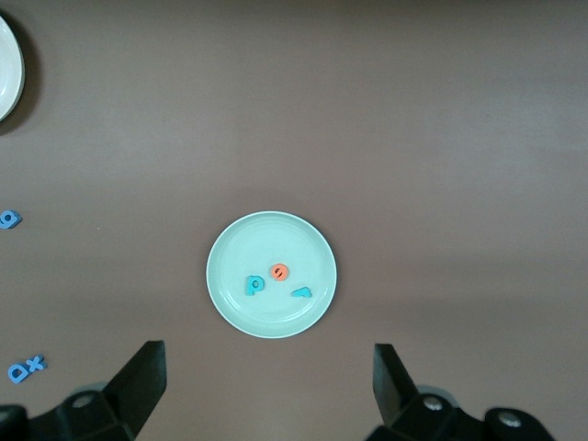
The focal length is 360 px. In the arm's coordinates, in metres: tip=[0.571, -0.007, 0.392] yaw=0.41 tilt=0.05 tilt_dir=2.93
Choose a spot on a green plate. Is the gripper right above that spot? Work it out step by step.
Green plate: pixel (264, 239)
Where the gripper would land: (298, 239)
Error right in the picture ≈ -0.053 m
Error up in the picture ≈ 0.001 m
Picture right, in the arm's axes = (cos(yaw), sin(yaw)) = (cos(0.41), sin(0.41)) = (0.917, 0.399)
Picture up, in the arm's axes = (-sin(yaw), cos(yaw)) = (-0.399, 0.917)
Move = error right · picture right + error up · picture up = -0.053 · (0.917, 0.399) + 0.001 · (-0.399, 0.917) = (-0.049, -0.020) m
New position = tip + move = (0.571, -0.007) + (-0.049, -0.020) = (0.522, -0.027) m
Length of the move = √((-0.049)² + (-0.020)²) = 0.053 m
Lined up (within 0.02 m)? 0.053 ≥ 0.02, so no
